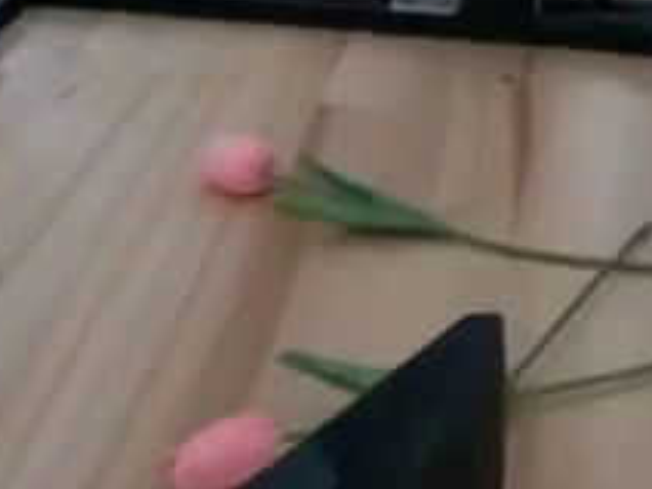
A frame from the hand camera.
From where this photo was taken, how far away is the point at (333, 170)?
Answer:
63 cm
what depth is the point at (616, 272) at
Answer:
54 cm
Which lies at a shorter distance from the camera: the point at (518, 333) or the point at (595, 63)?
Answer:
the point at (518, 333)
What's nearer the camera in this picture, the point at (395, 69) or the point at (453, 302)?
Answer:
the point at (453, 302)
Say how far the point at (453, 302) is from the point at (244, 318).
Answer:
11 cm
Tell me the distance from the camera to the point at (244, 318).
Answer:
53 cm
